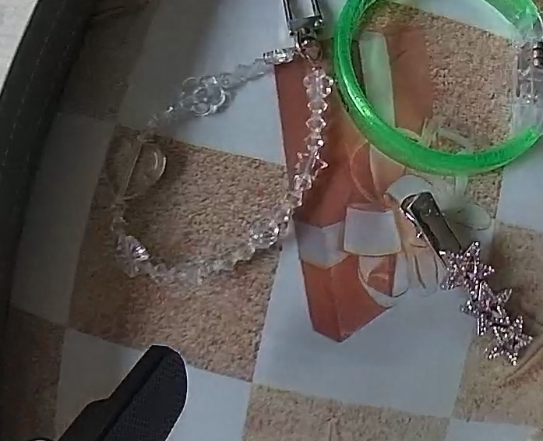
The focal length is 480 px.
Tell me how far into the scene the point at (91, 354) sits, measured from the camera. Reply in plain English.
From where the picture was taken, the point at (91, 354) is about 145 millimeters away.

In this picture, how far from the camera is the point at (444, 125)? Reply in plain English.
The point at (444, 125) lies at roughly 146 millimeters from the camera.

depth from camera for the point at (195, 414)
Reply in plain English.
In camera coordinates, the point at (195, 414) has a depth of 142 millimeters.

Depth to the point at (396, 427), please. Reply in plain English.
The estimated depth of the point at (396, 427) from the camera is 138 millimeters.

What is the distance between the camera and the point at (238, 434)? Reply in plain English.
The distance from the camera to the point at (238, 434) is 141 millimeters.

